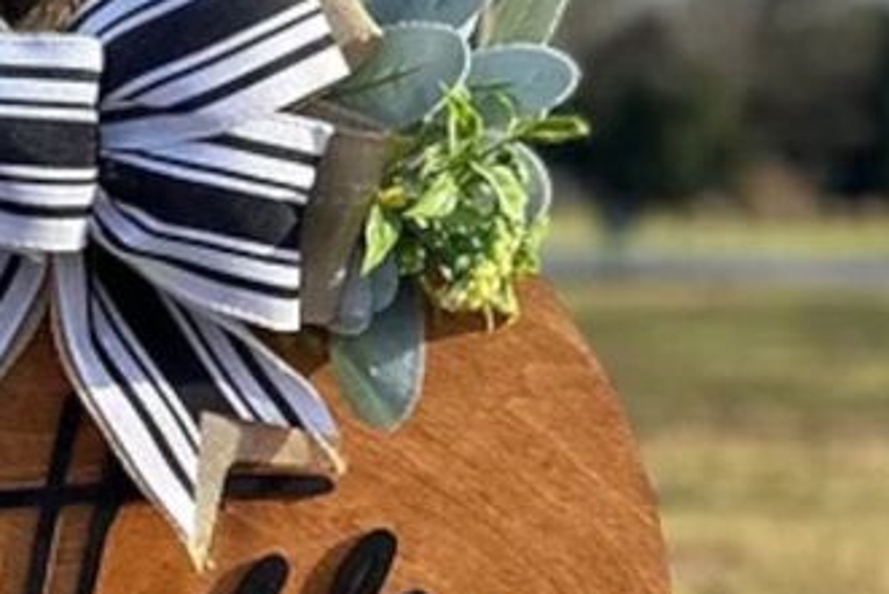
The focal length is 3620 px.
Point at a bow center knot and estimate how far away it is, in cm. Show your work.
Location: (30, 138)
Edges: (28, 33), (36, 253)
Size in pixels = √((36 - 28)² + (253 - 33)²) = 220 px
True size ≈ 7.4 cm
Distance = focal length × true size / size in pixels = 3620 × 7.4 / 220 = 121.8 cm
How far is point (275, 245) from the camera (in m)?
1.23
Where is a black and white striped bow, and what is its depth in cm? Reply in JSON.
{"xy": [30, 186], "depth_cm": 120.7}
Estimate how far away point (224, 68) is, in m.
1.22
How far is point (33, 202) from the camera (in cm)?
120.8
